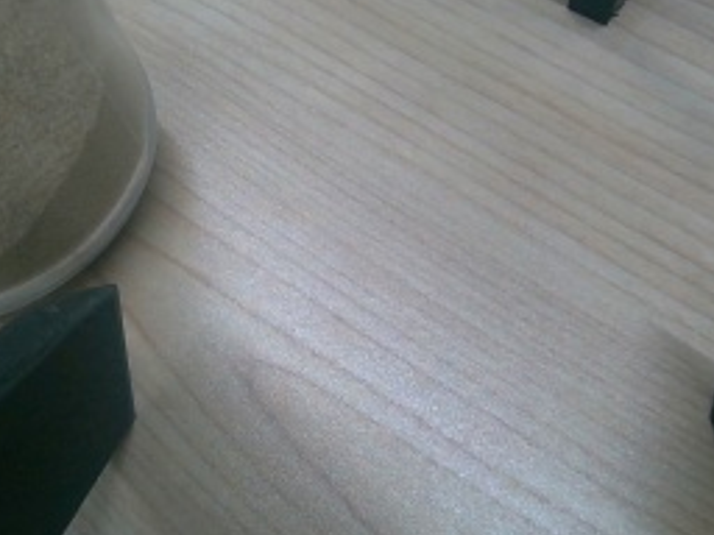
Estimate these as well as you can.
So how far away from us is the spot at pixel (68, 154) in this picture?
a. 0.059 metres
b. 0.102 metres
b

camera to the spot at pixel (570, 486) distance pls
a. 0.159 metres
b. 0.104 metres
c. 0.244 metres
b

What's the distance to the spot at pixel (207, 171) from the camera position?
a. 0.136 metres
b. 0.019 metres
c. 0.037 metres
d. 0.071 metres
a

